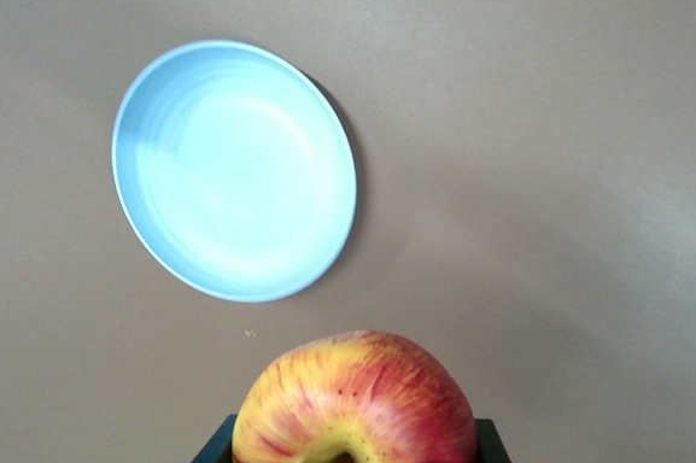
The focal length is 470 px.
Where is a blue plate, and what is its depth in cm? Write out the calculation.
Position in the image: (234, 169)
Opposite edges: (173, 49), (295, 292)
Size in pixels = √((295 − 173)² + (292 − 49)²) = 272 px
Actual size ≈ 20.1 cm
Distance from the camera = focal length × actual size ÷ size in pixels = 470 × 20.1 ÷ 272 = 34.7 cm
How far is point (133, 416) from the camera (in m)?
0.492
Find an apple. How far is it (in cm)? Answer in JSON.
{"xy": [356, 447], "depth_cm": 11.5}
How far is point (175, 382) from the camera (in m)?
0.469
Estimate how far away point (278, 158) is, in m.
0.370
